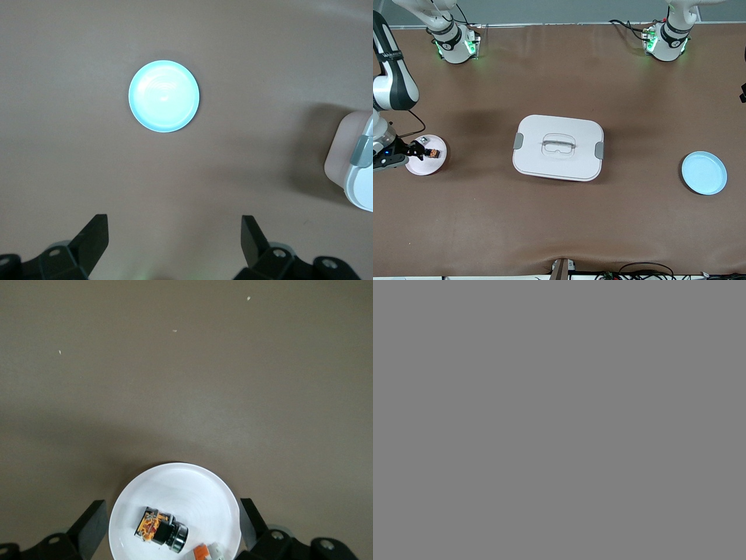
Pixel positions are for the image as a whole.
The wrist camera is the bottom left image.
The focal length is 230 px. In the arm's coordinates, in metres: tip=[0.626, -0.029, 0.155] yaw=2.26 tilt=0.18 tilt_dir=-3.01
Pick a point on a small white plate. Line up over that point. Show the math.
Small white plate: at (181, 493)
Spot straight below the gripper: (168, 467)
Error right in the picture ≈ 0.019 m
Error up in the picture ≈ -0.039 m
Picture right, in the arm's axes = (cos(yaw), sin(yaw)) = (cos(2.26), sin(2.26)) = (-0.636, 0.772)
Picture up, in the arm's axes = (-sin(yaw), cos(yaw)) = (-0.772, -0.636)
Move = error right × picture right + error up × picture up = 0.019 × (-0.636, 0.772) + (-0.039) × (-0.772, -0.636) = (0.018, 0.039) m
New position = tip + move = (0.626, -0.029) + (0.018, 0.039) = (0.644, 0.010) m
Length of the move = √(0.018² + 0.039²) = 0.043 m
Lined up already (within 0.02 m)? 0.043 ≥ 0.02, so no
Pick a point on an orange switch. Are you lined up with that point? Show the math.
Orange switch: at (160, 529)
Spot straight below the gripper: (168, 467)
Error right in the picture ≈ -0.011 m
Error up in the picture ≈ -0.079 m
Picture right, in the arm's axes = (cos(yaw), sin(yaw)) = (cos(2.26), sin(2.26)) = (-0.636, 0.772)
Picture up, in the arm's axes = (-sin(yaw), cos(yaw)) = (-0.772, -0.636)
Move = error right × picture right + error up × picture up = -0.011 × (-0.636, 0.772) + (-0.079) × (-0.772, -0.636) = (0.068, 0.042) m
New position = tip + move = (0.626, -0.029) + (0.068, 0.042) = (0.694, 0.013) m
Length of the move = √(0.068² + 0.042²) = 0.080 m
Lined up (within 0.02 m)? 0.080 ≥ 0.02, so no
